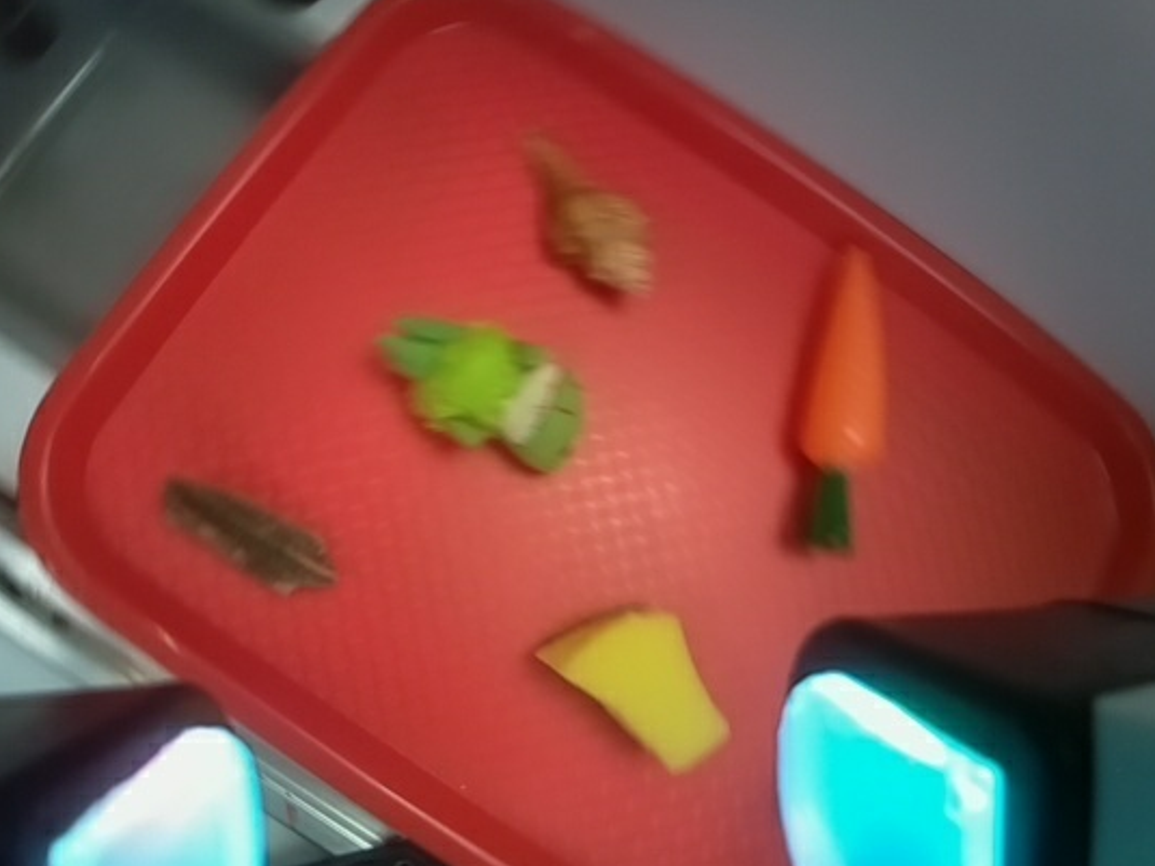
the wood chip at (251, 538) long side: 2.6 inches
the tray at (1015, 562) distance from the wood chip at (251, 538): 11.9 inches
the wood chip at (251, 538) or the tray at (1015, 562) in front: The wood chip
